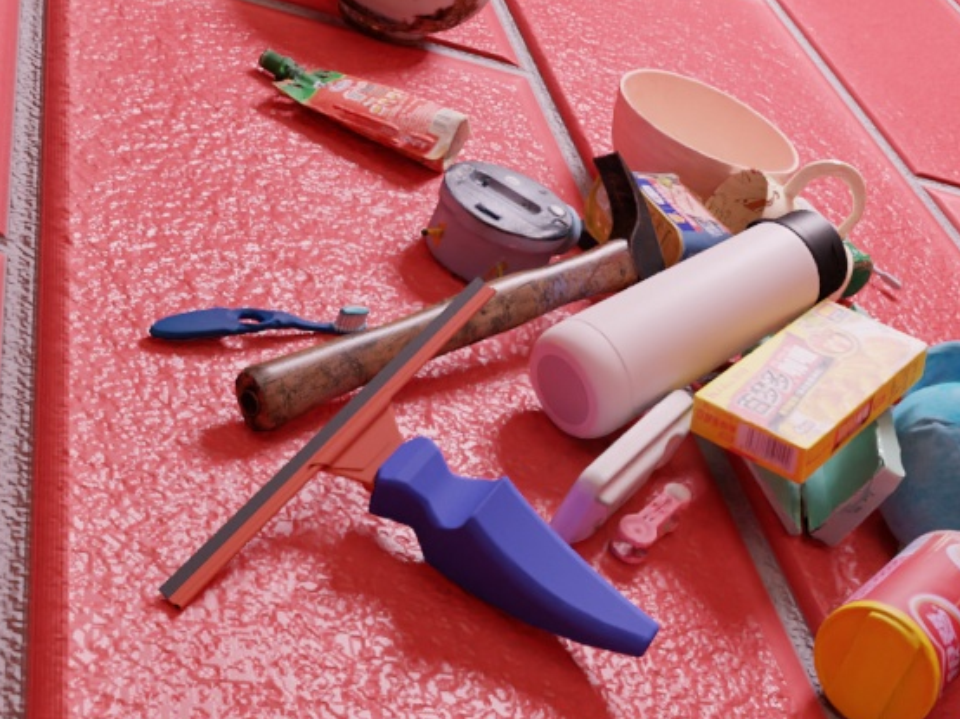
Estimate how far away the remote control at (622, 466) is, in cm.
86.1
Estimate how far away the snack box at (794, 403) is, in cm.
92.7
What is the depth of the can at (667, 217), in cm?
108.8
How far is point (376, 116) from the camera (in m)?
1.094
